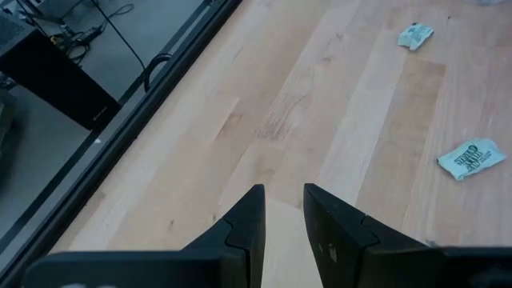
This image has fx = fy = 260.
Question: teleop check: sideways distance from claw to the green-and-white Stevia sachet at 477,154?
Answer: 22.0 cm right.

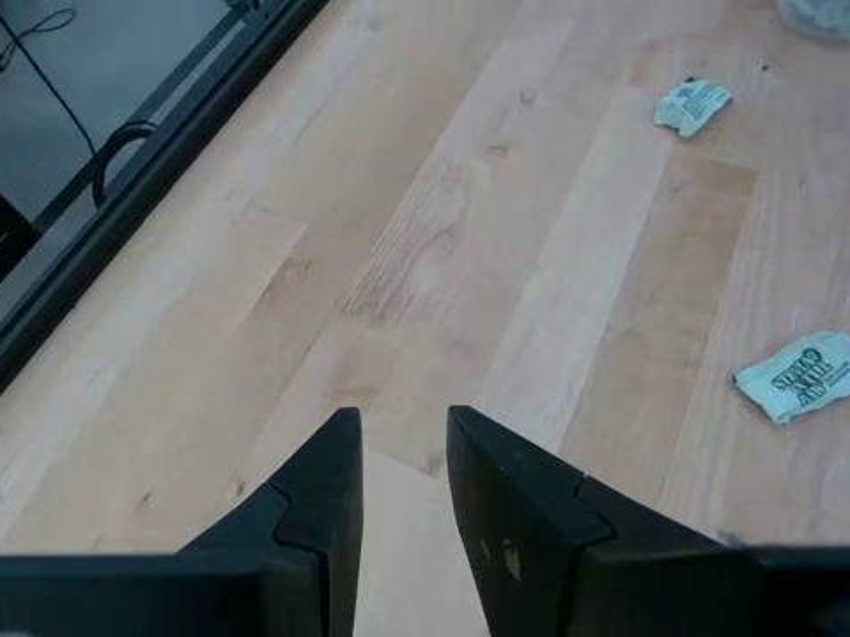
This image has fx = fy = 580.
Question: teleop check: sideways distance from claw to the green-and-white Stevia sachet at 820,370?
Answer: 21.8 cm right.

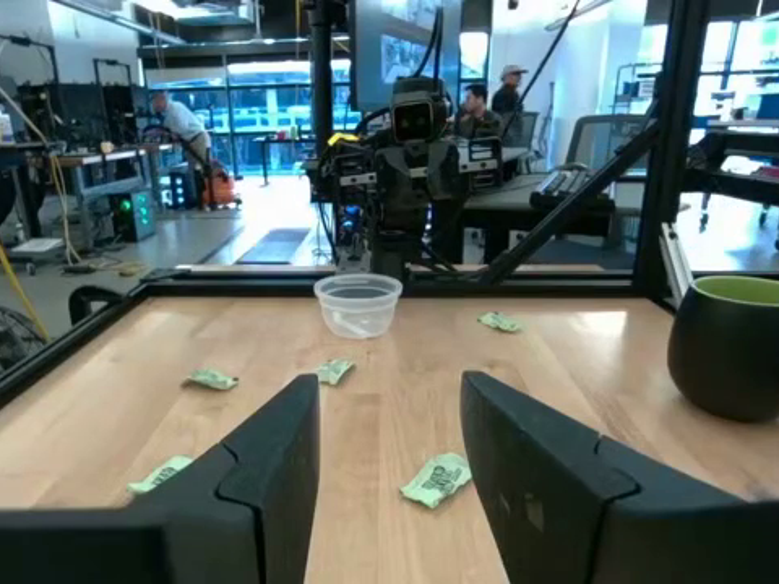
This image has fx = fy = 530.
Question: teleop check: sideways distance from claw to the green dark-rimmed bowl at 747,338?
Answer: 30.5 cm right.

